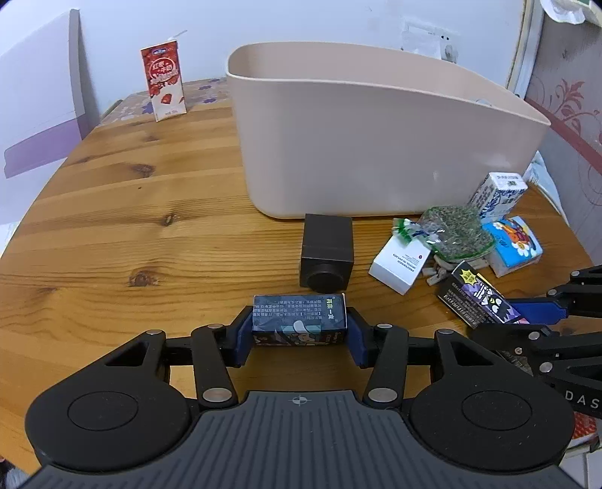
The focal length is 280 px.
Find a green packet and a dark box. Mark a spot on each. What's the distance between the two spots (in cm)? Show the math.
Green packet: at (452, 231), depth ≈ 19.8 cm
Dark box: at (283, 319), depth ≈ 14.0 cm
Gap across the image ≈ 13.7 cm
Depth gap = 19.8 - 14.0 = 5.8 cm
Straight-line distance = √(gap across the image² + depth gap²) = √(13.7² + 5.8²) = 14.9 cm
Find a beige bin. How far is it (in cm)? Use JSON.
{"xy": [348, 129], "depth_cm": 16.1}
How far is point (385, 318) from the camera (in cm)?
17.7
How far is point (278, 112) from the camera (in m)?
0.150
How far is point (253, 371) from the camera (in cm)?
15.2
